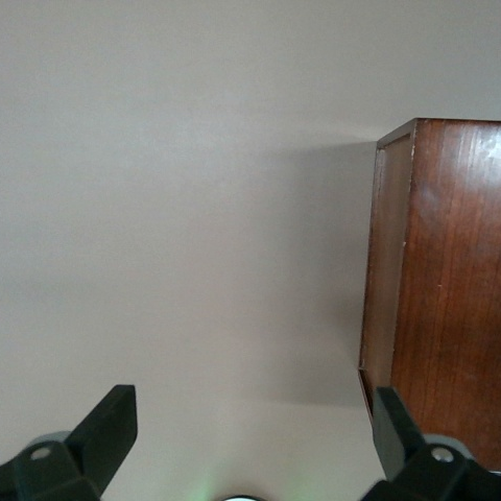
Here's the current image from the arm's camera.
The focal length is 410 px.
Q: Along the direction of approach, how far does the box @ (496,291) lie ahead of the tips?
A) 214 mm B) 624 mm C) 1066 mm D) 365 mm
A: A) 214 mm
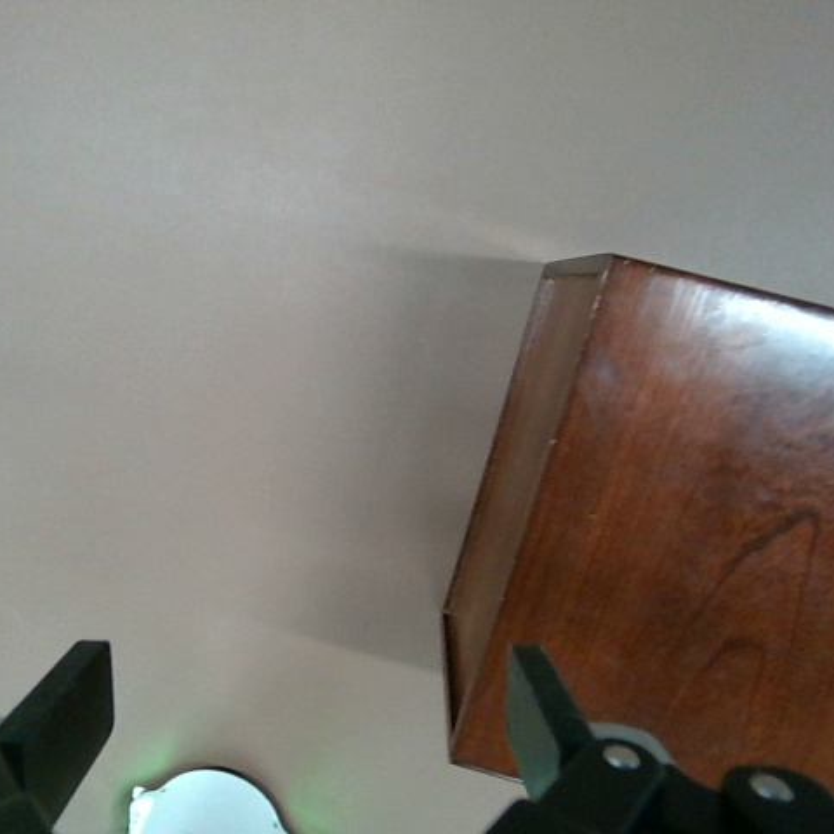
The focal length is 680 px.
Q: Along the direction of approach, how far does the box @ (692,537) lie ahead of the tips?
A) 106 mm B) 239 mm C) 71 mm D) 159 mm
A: B) 239 mm
